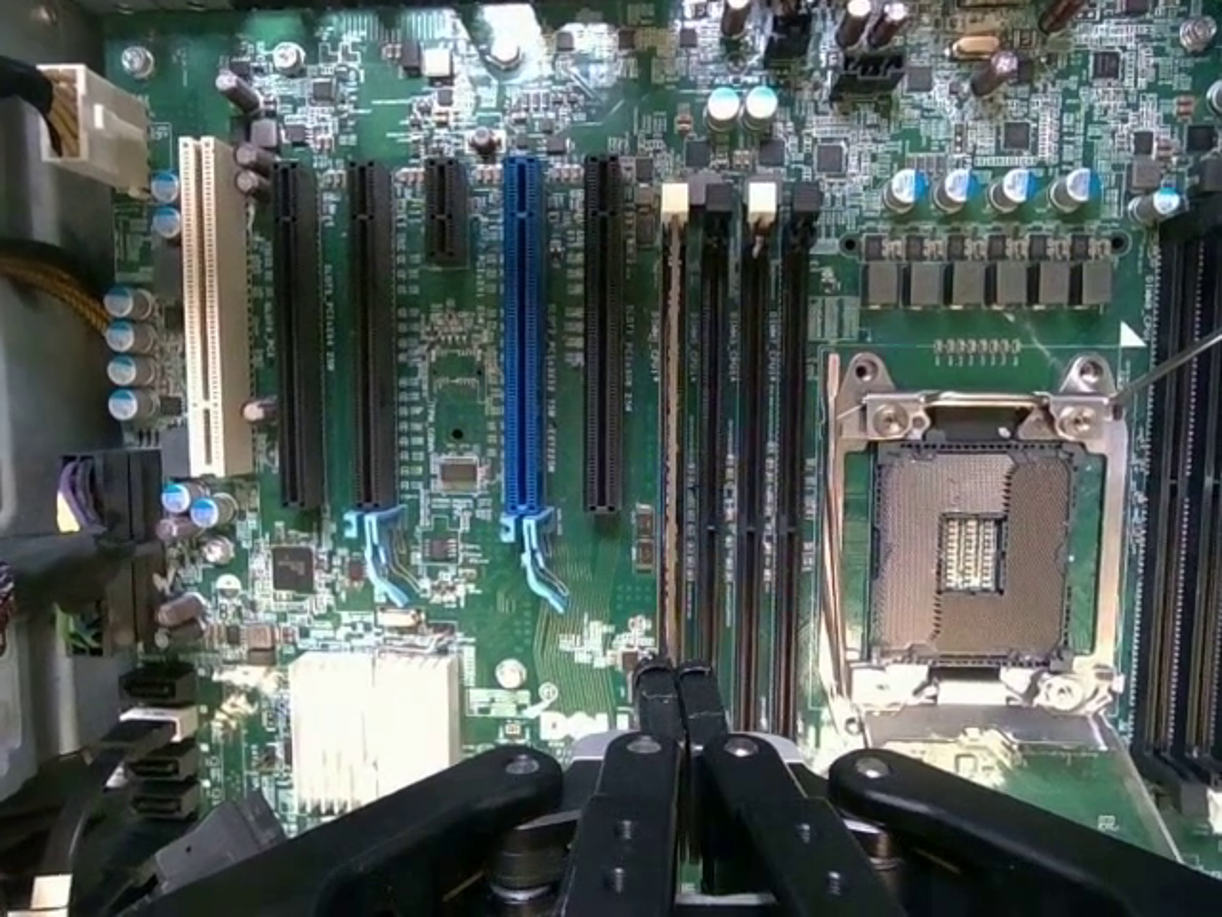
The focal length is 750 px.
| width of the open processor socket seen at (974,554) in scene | 8 cm |
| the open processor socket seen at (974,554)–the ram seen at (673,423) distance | 9 cm |
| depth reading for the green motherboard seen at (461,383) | 20 cm |
